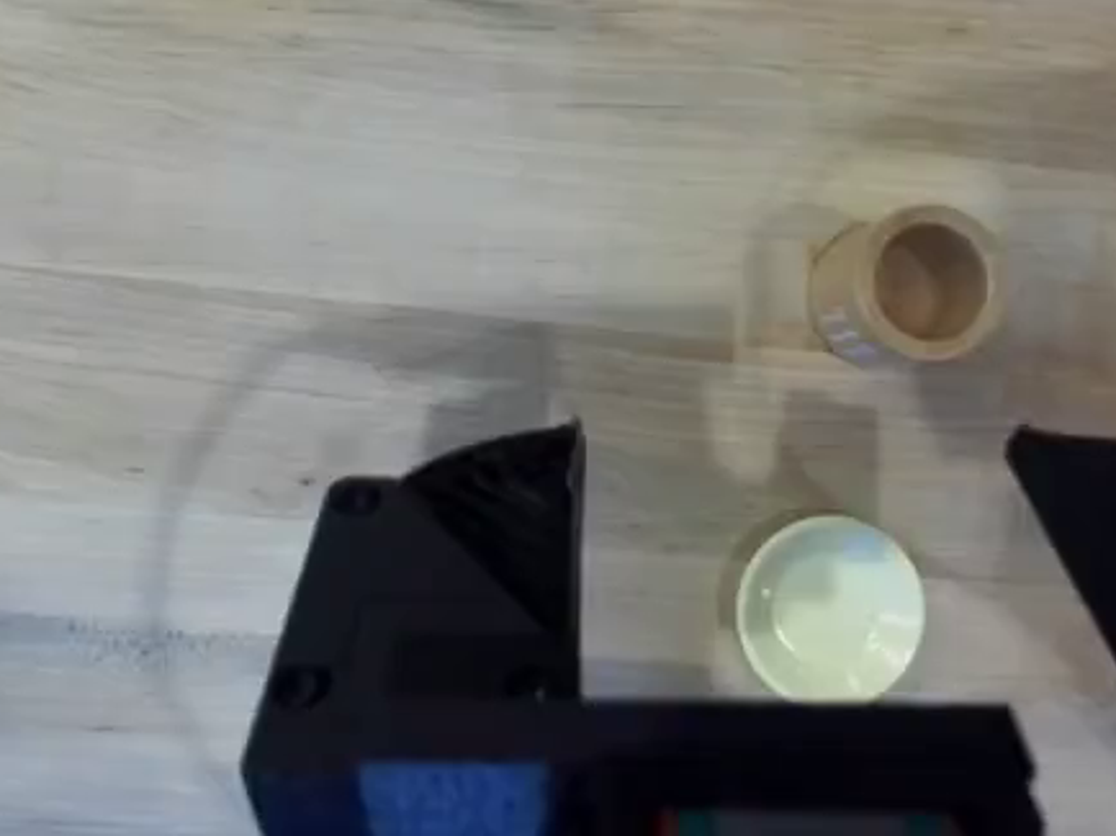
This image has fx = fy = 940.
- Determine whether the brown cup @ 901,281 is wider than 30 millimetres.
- yes
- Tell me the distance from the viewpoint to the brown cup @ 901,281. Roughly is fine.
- 388 millimetres
